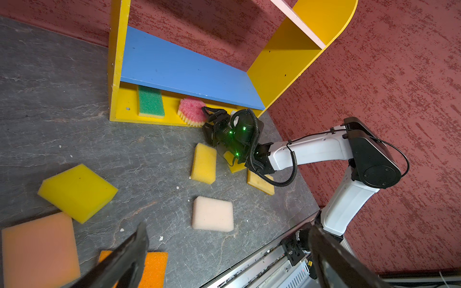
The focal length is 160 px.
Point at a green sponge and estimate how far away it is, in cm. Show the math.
Location: (150, 102)
Edge pixels: (139, 102), (162, 101)
Size in the image = √((162 - 139)² + (102 - 101)²) = 23 px
Real size ≈ 6.6 cm
Depth = focal length · real size / size in the image = 160 · 6.6 / 23 = 45.9 cm
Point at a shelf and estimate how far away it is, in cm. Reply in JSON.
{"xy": [174, 67], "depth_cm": 45.9}
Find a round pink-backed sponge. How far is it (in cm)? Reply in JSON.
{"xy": [190, 112], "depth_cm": 54.8}
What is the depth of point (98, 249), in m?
0.295
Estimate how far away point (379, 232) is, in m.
0.655
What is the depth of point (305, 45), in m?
0.525
